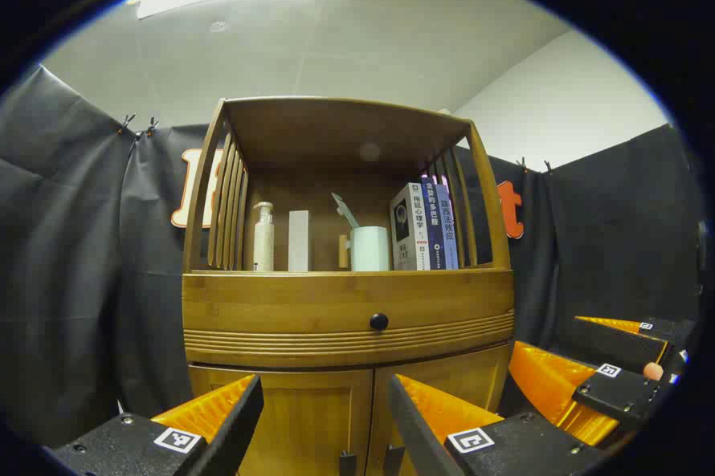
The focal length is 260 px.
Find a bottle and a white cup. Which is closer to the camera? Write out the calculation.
Bottle: at (265, 224), depth ≈ 58.2 cm
White cup: at (369, 238), depth ≈ 48.8 cm
Depths: 48.8 < 58.2
Closer: white cup
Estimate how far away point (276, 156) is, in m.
0.663
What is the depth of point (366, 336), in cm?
32.7
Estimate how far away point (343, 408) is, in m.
0.317
